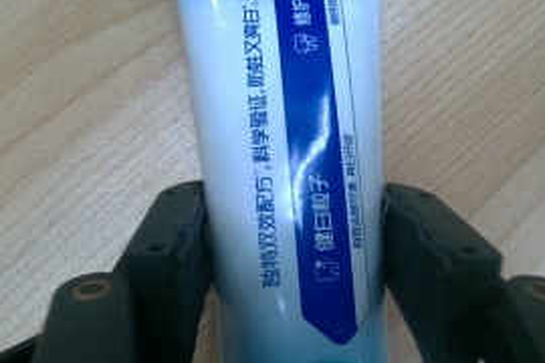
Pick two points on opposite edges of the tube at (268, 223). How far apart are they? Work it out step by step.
True size ~ 3.3 cm
Endpoints: (207, 226), (379, 220)
Apparent size = sqrt((379 - 207)**2 + (226 - 220)**2) = 172 px
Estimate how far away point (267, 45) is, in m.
0.074
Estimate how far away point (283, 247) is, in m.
0.078
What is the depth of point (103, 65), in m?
0.115
